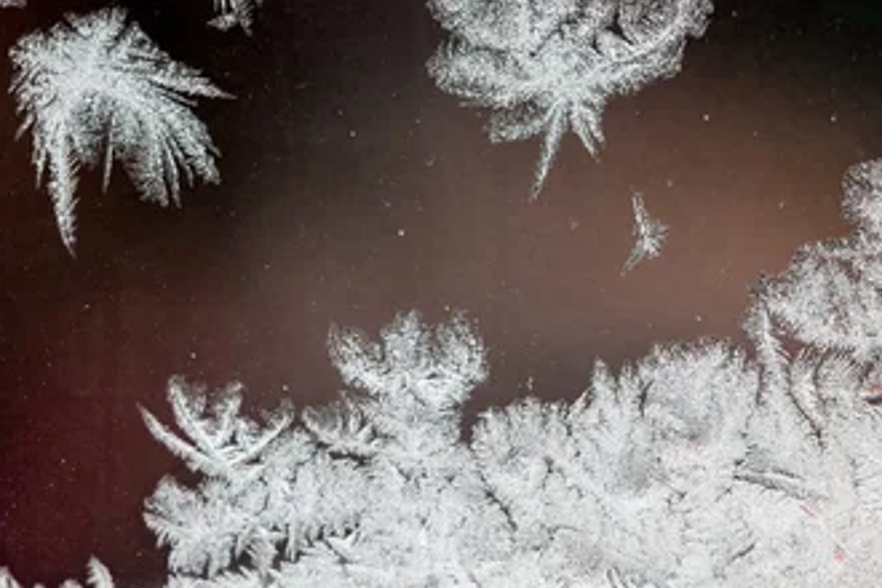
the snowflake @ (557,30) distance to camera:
0.080 metres
